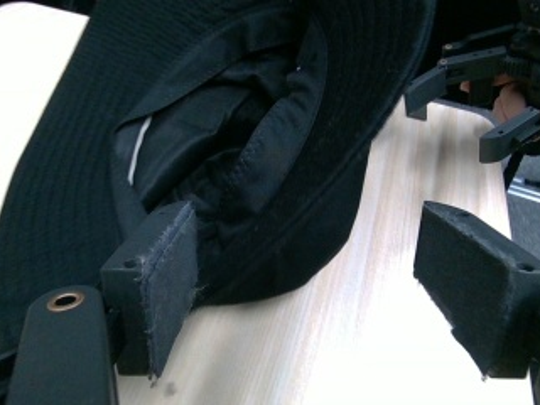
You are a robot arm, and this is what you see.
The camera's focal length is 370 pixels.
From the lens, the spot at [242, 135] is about 28 centimeters away.
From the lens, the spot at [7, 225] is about 21 centimeters away.
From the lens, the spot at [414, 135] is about 36 centimeters away.
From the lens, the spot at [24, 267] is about 20 centimeters away.
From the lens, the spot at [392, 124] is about 37 centimeters away.
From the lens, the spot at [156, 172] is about 26 centimeters away.
